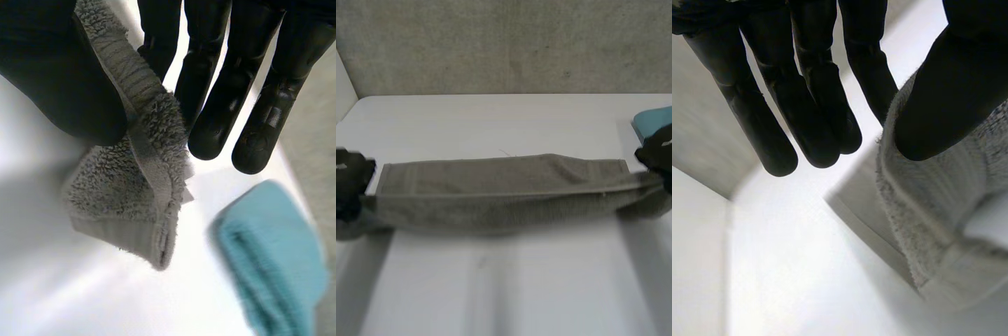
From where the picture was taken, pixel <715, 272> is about 503mm away.
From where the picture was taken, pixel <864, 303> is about 275mm away.
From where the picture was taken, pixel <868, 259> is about 306mm away.
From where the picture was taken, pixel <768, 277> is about 410mm away.
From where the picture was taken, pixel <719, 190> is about 765mm away.
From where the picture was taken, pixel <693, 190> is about 671mm away.
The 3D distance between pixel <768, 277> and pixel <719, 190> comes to 432mm.
